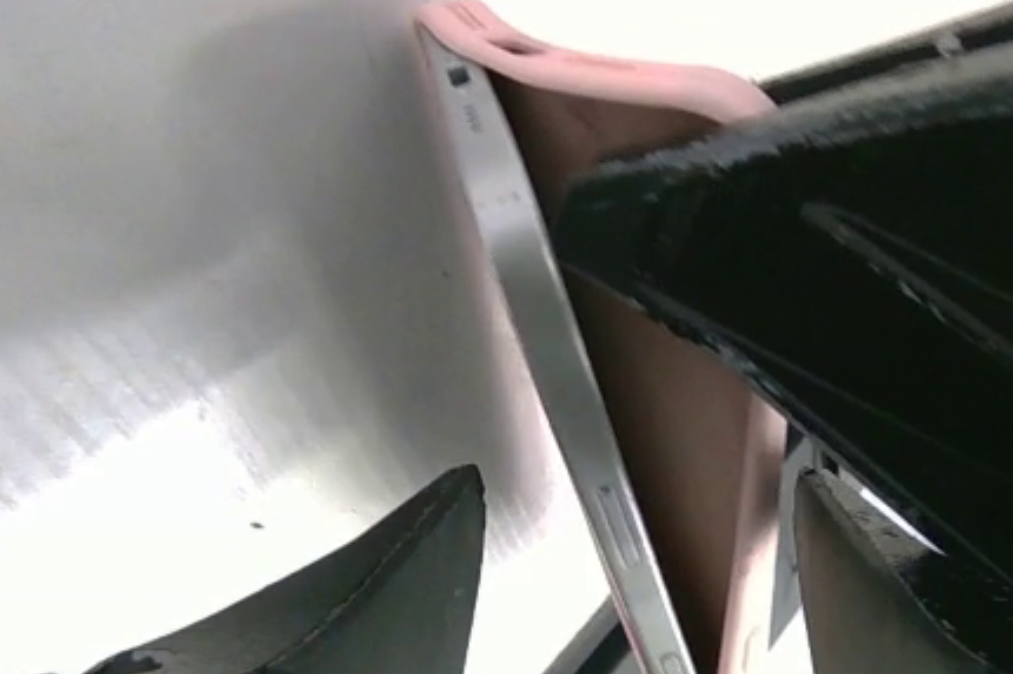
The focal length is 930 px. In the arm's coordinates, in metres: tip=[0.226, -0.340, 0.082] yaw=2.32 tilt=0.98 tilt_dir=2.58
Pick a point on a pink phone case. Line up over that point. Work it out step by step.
Pink phone case: pixel (703, 446)
Where the gripper would land: (637, 486)
Error right in the picture ≈ -0.002 m
Error up in the picture ≈ 0.017 m
Picture right, in the arm's axes = (cos(yaw), sin(yaw)) = (cos(2.32), sin(2.32)) = (-0.681, 0.732)
Picture up, in the arm's axes = (-sin(yaw), cos(yaw)) = (-0.732, -0.681)
Move = error right · picture right + error up · picture up = -0.002 · (-0.681, 0.732) + 0.017 · (-0.732, -0.681) = (-0.011, -0.013) m
Target = tip + move = (0.226, -0.340) + (-0.011, -0.013) = (0.215, -0.353) m
Distance to move = √((-0.011)² + (-0.013)²) = 0.017 m
Lined up to begin with (within 0.02 m)? 0.017 < 0.02, so yes
